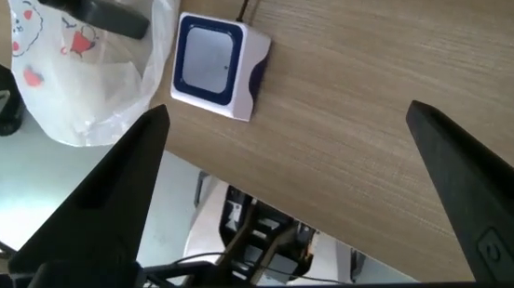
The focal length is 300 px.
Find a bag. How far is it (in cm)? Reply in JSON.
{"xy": [87, 70], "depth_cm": 46.7}
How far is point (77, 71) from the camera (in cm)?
45.6
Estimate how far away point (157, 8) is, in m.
0.40
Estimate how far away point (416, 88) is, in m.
0.30
